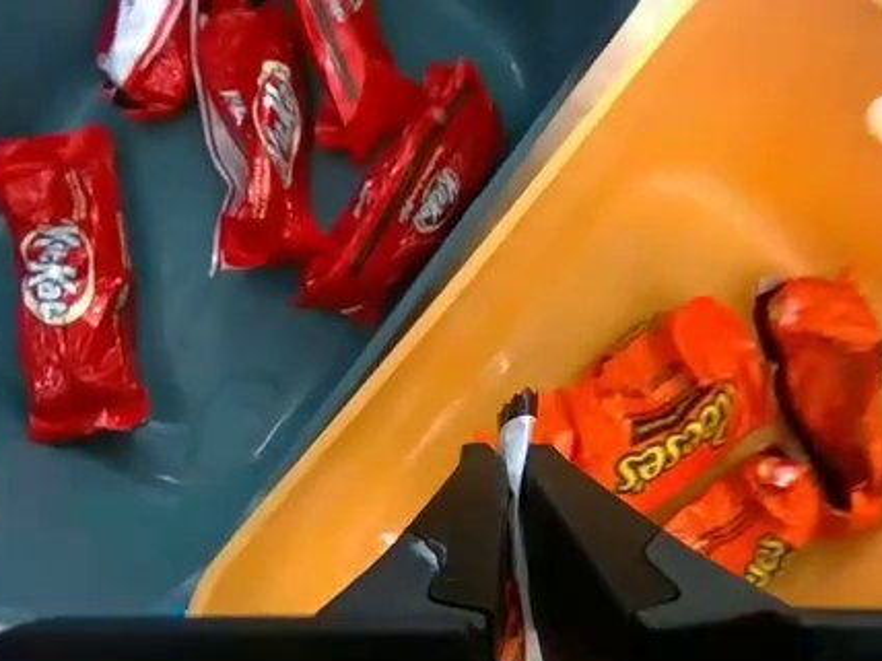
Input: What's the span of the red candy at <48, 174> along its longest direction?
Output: 8.7 cm
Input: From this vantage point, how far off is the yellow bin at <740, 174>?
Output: 19.6 cm
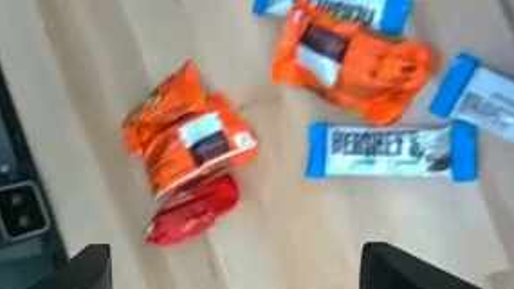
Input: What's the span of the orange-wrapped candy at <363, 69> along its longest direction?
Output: 8.5 cm
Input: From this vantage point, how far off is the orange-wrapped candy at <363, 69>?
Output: 32.8 cm
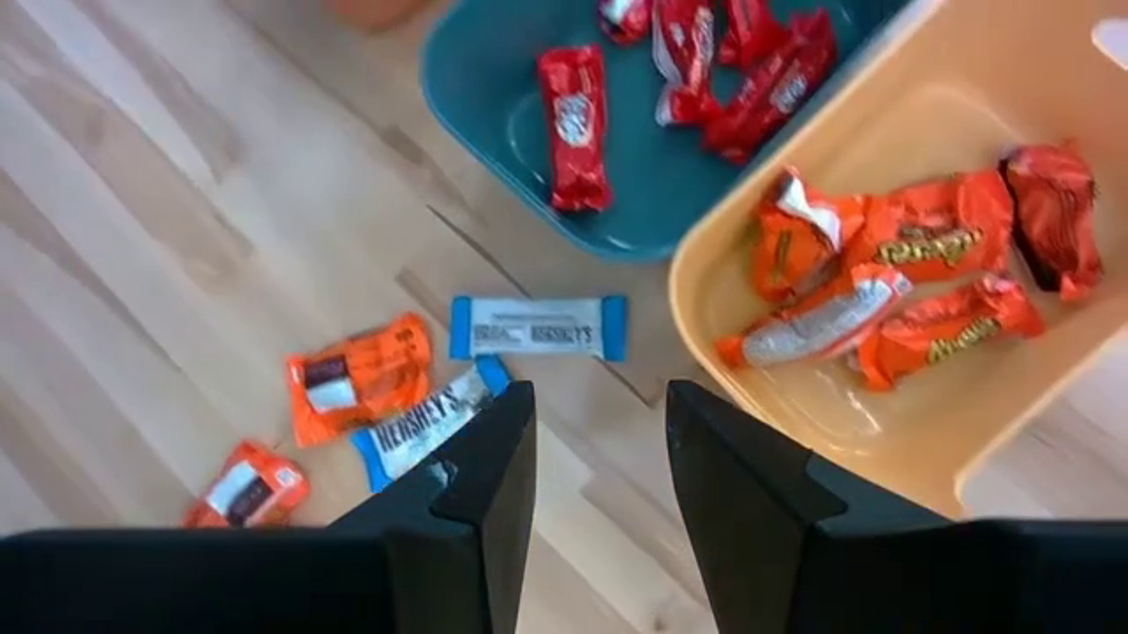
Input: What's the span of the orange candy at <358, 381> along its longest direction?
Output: 8.4 cm
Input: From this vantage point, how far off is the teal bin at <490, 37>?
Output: 27.0 cm
